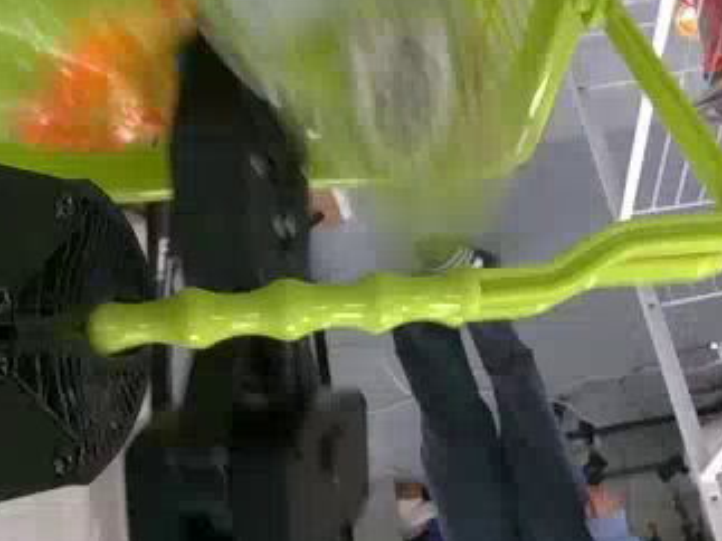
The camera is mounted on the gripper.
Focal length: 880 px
please estimate depth for the surface at (298,535)
(in cm) A rough figure will do.
Around 25 centimeters
How far away from the viewer does the surface at (267,407) sit? (in cm) A rough figure will do.
Around 26 centimeters
Is the gap between the camera and the surface at (314,521) smaller than 50 centimeters? Yes or no?
Yes
What's the camera's distance to the surface at (247,407)? (in cm) A rough figure will do.
Around 26 centimeters
What distance separates the surface at (267,421) from the surface at (224,369)? (in cm) A rough figure will do.
Around 2 centimeters
Find the depth of the surface at (267,421). (in cm) A rough figure will do.
Around 26 centimeters
depth from camera for the surface at (226,475)
(in cm) A rough figure will do.
Around 24 centimeters
